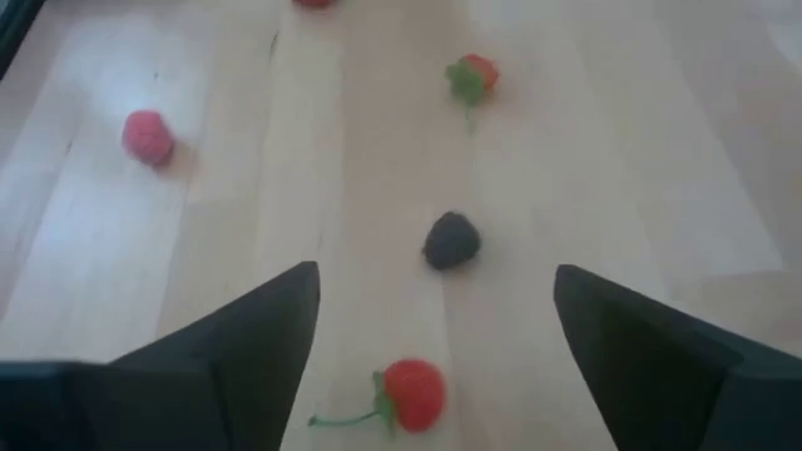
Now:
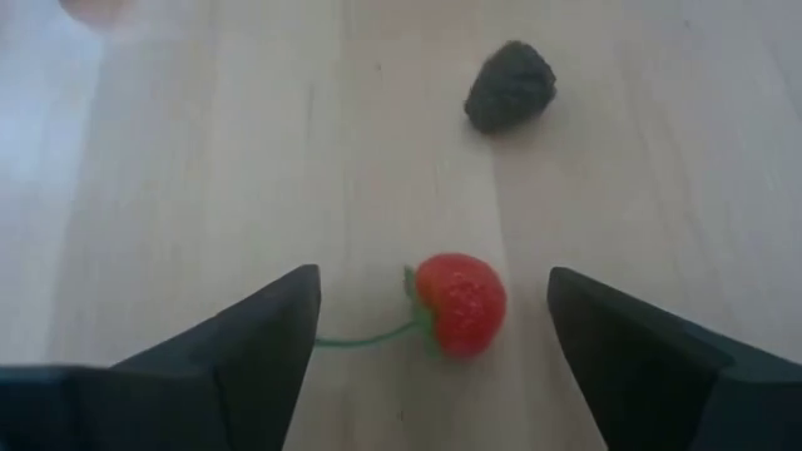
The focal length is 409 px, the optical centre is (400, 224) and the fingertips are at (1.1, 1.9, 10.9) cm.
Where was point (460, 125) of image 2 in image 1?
[419, 264]
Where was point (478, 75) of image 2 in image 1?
[430, 230]
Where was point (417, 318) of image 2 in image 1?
[380, 408]
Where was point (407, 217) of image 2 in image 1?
[380, 331]
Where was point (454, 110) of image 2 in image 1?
[414, 254]
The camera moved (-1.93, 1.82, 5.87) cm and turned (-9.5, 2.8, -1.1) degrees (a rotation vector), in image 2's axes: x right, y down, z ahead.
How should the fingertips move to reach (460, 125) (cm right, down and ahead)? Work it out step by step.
Match in image 1: (419, 264)
Lens distortion: small
Without the rotation = (419, 264) rotated by (9.5, -2.8, 1.1) degrees = (399, 196)
Parallax in y = 196 - 125 = 71 px
Pixels from centre = 196 - 224 = -28 px
Depth = (focal length * move down - pixels from centre * move ahead) / parallax = (409 * 1.82 - (-28) * 5.87) / 71 = (744.38 - (-164.36)) / 71 = 908.74 / 71 = 12.8 cm
Right of the camera = (x - centre x) * depth / focal length = (460 - 400) * 12.8 / 409 = 1.9 cm
Down from the camera = (y - centre y) * depth / focal length = (125 - 224) * 12.8 / 409 = -3.1 cm
Offset = (right, down, depth) - fingertips = (1.9, -3.1, 12.8) - (1.1, 1.9, 10.9) = (0.8, -5.0, 1.9) cm
Between the fingers? no
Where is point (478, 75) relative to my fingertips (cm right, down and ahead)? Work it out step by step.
Match in image 1: (430, 230)
Lens distortion: small
Without the rotation = (430, 230) rotated by (9.5, -2.8, 1.1) degrees = (411, 162)
Parallax in y = 162 - 75 = 87 px
Pixels from centre = 162 - 224 = -62 px
Depth = (focal length * move down - pixels from centre * move ahead) / parallax = (409 * 1.82 - (-62) * 5.87) / 87 = (744.38 - (-363.94)) / 87 = 1108.32 / 87 = 12.7 cm
Right of the camera = (x - centre x) * depth / focal length = (478 - 400) * 12.7 / 409 = 2.4 cm
Down from the camera = (y - centre y) * depth / focal length = (75 - 224) * 12.7 / 409 = -4.6 cm
Offset = (right, down, depth) - fingertips = (2.4, -4.6, 12.7) - (1.1, 1.9, 10.9) = (1.3, -6.5, 1.8) cm
Between the fingers? no
